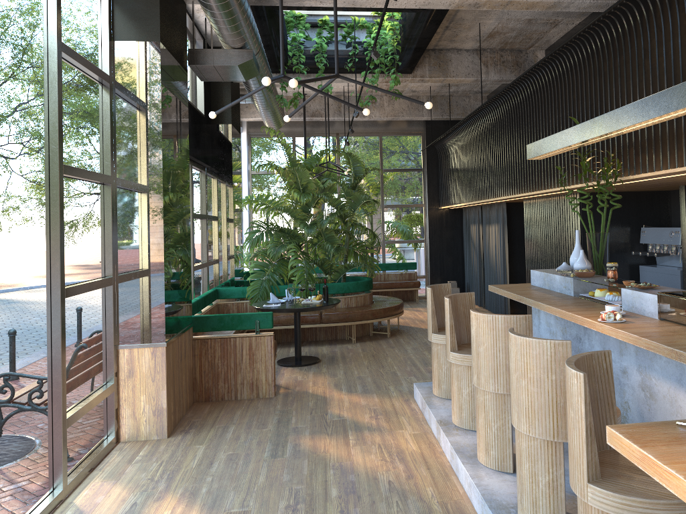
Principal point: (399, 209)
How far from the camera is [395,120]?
42.4 feet

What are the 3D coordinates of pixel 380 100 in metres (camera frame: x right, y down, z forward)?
(-0.42, -2.31, 12.62)

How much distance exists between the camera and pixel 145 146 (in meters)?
4.90

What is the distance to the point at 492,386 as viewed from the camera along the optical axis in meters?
3.68

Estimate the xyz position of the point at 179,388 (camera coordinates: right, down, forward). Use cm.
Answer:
(-196, 160, 531)

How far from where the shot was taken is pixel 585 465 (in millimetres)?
2209

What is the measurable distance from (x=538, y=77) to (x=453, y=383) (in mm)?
4062

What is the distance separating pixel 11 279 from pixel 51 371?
80 centimetres

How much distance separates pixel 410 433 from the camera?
481 centimetres

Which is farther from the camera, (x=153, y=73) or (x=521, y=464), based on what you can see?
(x=153, y=73)

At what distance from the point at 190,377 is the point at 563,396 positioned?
162 inches

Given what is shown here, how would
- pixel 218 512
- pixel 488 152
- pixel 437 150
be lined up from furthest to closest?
1. pixel 437 150
2. pixel 488 152
3. pixel 218 512

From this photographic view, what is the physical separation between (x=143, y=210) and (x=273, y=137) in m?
8.46

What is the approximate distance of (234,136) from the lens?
914 centimetres

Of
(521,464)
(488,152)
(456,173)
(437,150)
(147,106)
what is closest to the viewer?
(521,464)

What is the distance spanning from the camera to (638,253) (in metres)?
7.19

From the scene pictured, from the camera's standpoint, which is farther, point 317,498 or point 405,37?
point 405,37

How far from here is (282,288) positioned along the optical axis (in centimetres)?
882

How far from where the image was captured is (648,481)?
2.20 metres

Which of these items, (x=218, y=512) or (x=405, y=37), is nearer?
(x=218, y=512)

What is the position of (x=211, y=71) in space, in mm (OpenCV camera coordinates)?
(-1958, -1429, 6174)

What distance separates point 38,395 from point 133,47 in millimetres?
2794

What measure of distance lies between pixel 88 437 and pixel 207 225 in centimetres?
471
